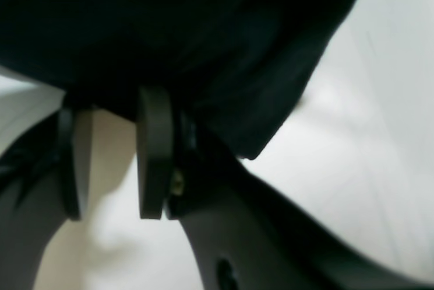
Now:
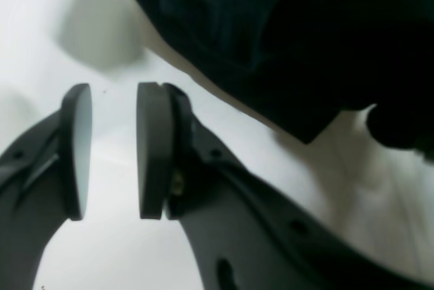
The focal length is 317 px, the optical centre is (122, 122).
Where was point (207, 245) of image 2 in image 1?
on the gripper
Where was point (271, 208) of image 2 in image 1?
on the gripper
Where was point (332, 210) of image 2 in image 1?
hidden
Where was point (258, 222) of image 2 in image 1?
on the gripper
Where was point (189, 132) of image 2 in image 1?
on the gripper
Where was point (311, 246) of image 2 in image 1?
on the gripper
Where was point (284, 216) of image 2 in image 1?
on the gripper
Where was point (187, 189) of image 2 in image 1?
on the gripper
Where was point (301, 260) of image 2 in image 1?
on the gripper
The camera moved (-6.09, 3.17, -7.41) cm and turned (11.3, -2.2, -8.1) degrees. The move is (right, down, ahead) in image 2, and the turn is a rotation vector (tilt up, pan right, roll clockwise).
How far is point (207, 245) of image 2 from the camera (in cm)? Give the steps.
Same point in image 1: it moves with the camera, so can't triangulate
Estimated depth ~ 8.5 cm
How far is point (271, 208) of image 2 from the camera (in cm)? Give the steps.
Same point in image 1: it moves with the camera, so can't triangulate
Estimated depth ~ 6.5 cm
